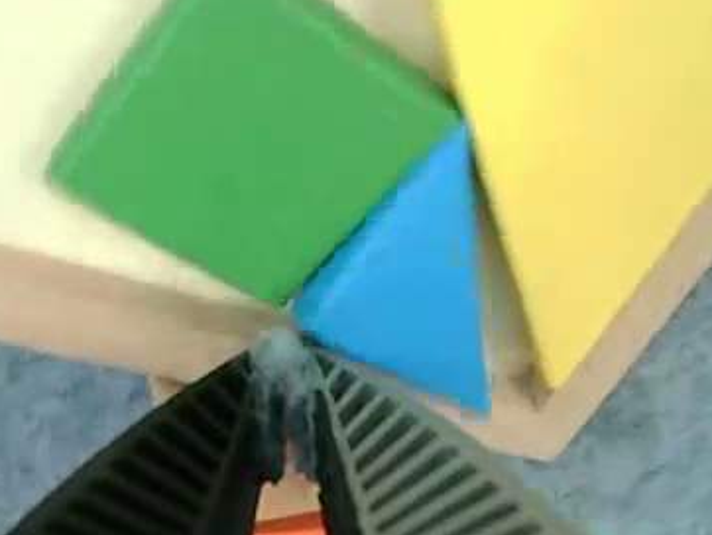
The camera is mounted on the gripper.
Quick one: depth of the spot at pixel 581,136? Around 11.2 centimetres
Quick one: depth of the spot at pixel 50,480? Around 14.6 centimetres
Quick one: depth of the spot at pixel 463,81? Around 10.4 centimetres
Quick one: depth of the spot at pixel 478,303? Around 12.3 centimetres
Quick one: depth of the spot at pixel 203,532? Around 9.4 centimetres
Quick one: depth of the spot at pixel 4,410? Around 13.5 centimetres
